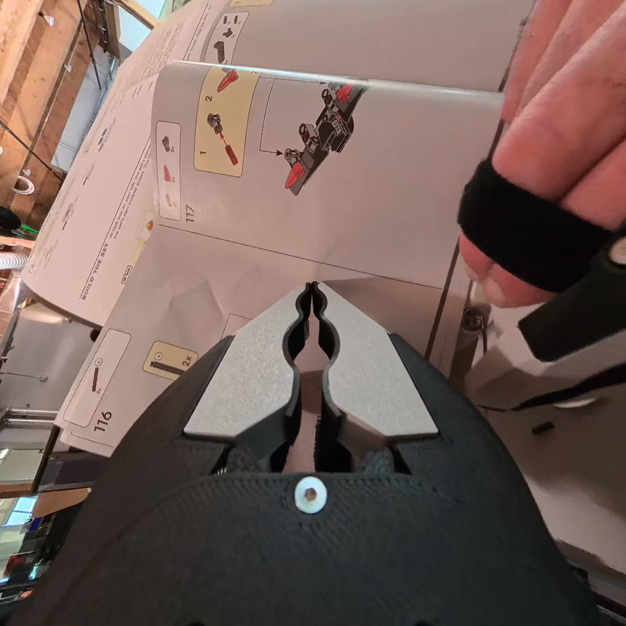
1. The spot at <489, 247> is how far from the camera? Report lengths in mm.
77 mm
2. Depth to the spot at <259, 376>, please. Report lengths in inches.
3.1 in
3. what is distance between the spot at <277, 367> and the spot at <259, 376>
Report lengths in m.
0.006 m
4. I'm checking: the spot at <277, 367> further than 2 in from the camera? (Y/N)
Y
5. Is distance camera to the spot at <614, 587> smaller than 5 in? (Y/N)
N
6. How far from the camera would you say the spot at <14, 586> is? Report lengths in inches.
126.6 in
